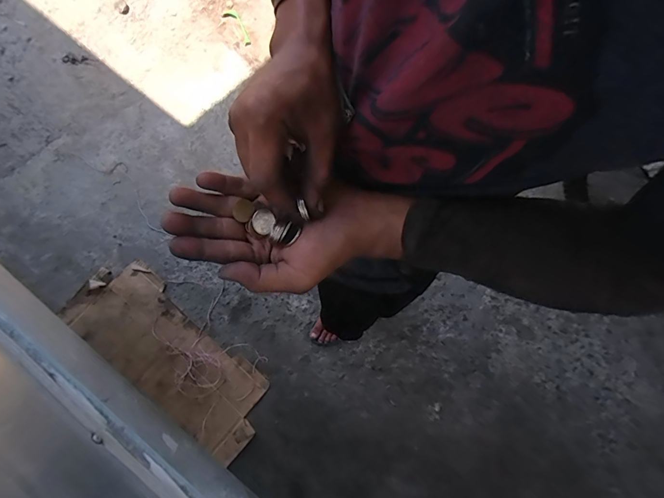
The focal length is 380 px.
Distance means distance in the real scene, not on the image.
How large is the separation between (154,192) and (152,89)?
444mm

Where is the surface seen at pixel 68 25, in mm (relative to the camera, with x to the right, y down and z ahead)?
(-1124, -952, 1510)

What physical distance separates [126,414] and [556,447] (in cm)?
144.5

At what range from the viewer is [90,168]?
139.1 centimetres

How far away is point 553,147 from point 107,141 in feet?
5.286

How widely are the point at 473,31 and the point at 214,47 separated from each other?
165.1 centimetres

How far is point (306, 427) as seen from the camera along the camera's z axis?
1.237 metres

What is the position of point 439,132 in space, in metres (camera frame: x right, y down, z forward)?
(0.071, -0.078, 0.267)

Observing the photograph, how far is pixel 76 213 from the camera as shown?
4.352ft

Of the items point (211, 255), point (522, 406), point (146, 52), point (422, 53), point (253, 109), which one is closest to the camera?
point (422, 53)

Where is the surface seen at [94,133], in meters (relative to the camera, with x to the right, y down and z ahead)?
(-0.951, -0.460, 1.429)

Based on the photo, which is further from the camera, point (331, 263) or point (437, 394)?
point (437, 394)

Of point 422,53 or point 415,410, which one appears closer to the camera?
point 422,53

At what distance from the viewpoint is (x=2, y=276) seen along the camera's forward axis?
0.351m

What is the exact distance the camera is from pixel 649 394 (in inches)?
55.94

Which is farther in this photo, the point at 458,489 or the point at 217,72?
the point at 217,72

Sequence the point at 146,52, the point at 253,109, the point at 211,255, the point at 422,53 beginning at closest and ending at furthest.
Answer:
1. the point at 422,53
2. the point at 253,109
3. the point at 211,255
4. the point at 146,52

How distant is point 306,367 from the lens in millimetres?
1281

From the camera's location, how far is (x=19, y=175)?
1366 millimetres

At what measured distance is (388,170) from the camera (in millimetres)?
330

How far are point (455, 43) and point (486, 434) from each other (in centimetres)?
135.2

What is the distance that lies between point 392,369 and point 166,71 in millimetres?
1452

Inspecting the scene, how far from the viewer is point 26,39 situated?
1.474 metres
